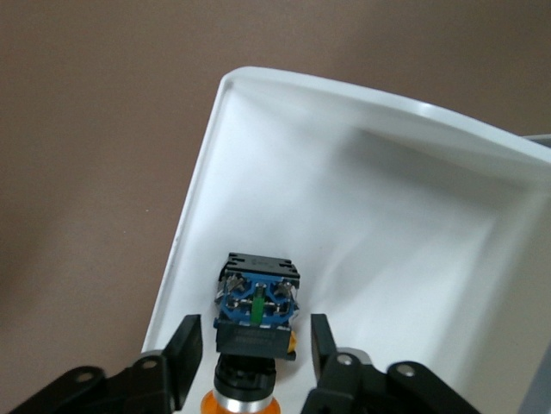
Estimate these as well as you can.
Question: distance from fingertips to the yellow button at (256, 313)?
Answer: About 2.2 centimetres

